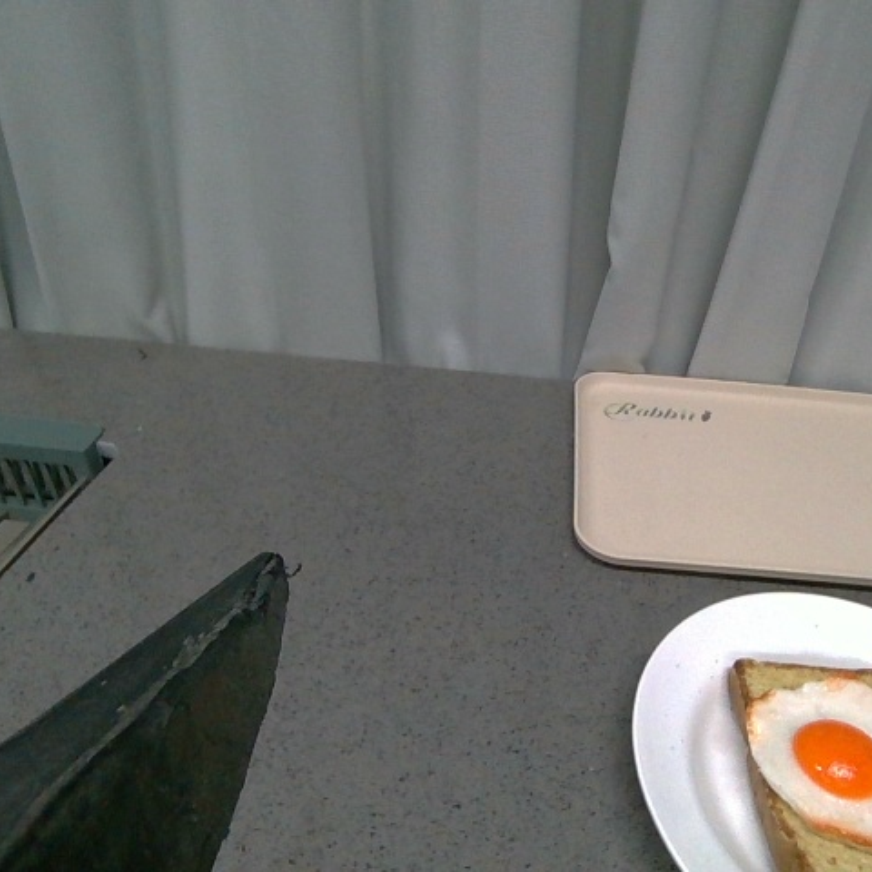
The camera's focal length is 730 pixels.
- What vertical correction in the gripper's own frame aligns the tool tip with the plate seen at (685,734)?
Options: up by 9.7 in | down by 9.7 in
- down by 9.7 in
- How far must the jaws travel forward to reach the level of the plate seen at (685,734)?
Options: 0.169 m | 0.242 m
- 0.169 m
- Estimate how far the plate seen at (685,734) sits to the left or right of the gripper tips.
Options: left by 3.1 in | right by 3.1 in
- right by 3.1 in
